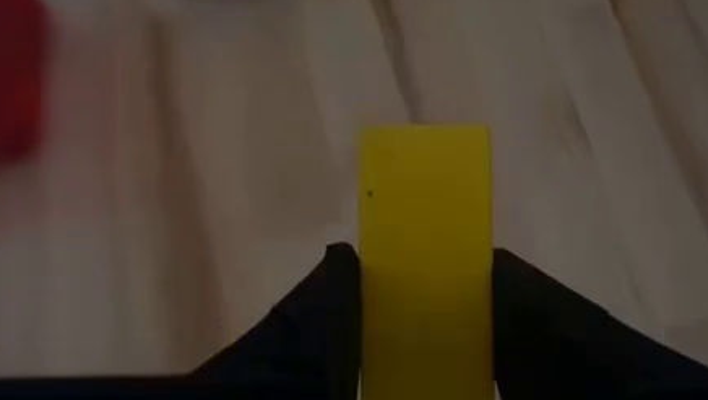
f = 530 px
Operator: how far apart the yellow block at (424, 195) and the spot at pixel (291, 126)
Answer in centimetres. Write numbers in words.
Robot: twenty-one centimetres
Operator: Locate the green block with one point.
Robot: not visible
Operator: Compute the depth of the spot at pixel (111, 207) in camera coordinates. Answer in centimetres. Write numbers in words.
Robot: twenty-eight centimetres
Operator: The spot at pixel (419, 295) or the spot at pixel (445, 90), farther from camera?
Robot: the spot at pixel (445, 90)
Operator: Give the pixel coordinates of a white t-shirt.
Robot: no white t-shirt visible
